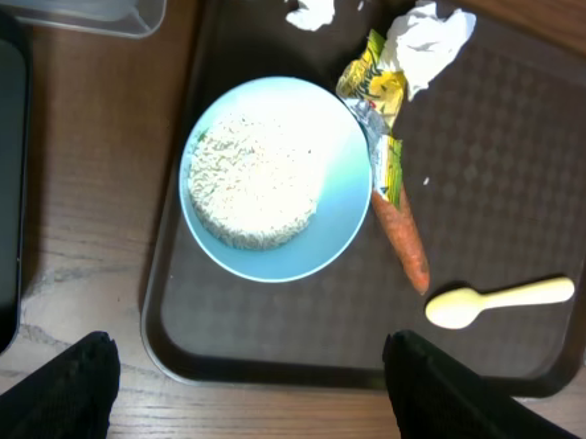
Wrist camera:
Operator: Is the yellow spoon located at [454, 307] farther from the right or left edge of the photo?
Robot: left
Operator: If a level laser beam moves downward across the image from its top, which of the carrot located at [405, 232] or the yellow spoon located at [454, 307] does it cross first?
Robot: the carrot
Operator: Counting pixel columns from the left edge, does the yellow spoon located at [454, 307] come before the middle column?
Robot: no
